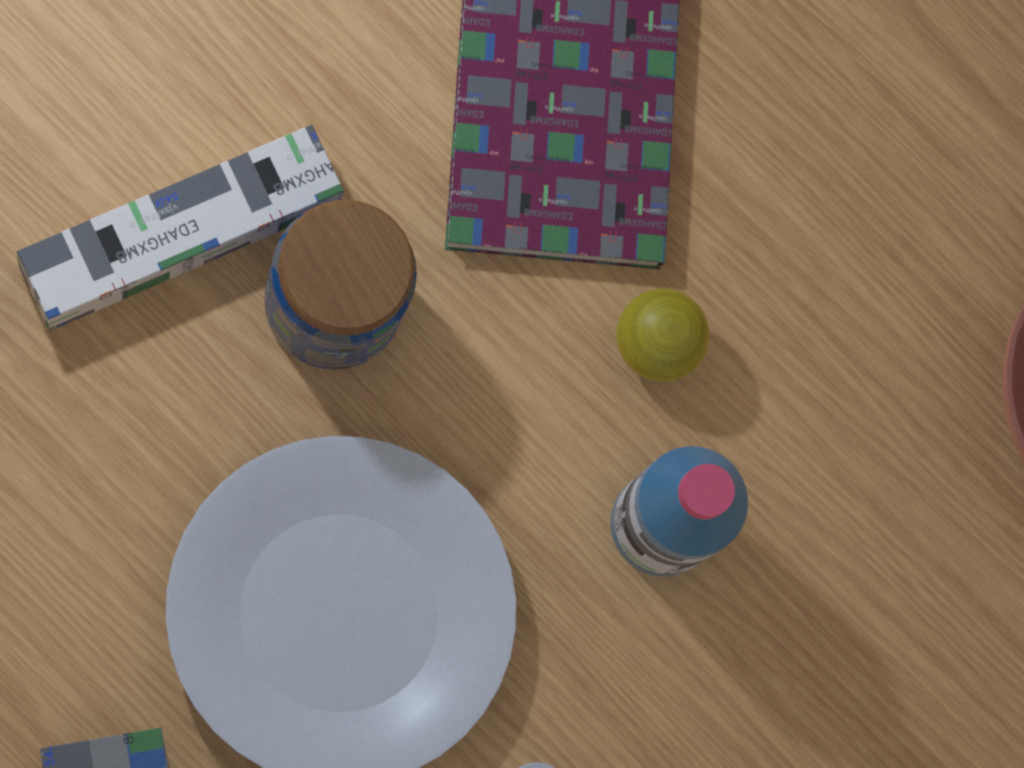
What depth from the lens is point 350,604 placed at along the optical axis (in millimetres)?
1828

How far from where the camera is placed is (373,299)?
175.6 cm

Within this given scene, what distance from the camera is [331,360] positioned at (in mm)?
1822

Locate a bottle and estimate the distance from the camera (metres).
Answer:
(679, 511), 1.741 metres

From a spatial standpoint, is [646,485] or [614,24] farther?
[614,24]

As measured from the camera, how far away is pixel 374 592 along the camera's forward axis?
1.831 metres

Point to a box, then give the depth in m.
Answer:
(178,227), 1.821 m

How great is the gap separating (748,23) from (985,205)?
18.9cm

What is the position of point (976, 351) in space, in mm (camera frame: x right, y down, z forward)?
(291, -20, 1912)

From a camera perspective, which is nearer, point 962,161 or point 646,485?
point 646,485

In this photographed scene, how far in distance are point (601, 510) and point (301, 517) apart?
18.3 centimetres

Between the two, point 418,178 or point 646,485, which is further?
point 418,178

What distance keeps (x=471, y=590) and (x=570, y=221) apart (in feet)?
0.770

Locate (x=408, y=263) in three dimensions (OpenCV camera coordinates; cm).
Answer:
(-6.0, -6.9, 176.2)

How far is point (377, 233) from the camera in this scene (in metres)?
1.763

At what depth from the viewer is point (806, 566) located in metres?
1.873

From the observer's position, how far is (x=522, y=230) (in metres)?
1.867

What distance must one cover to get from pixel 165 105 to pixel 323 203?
0.164m

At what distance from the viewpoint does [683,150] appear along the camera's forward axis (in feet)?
6.268
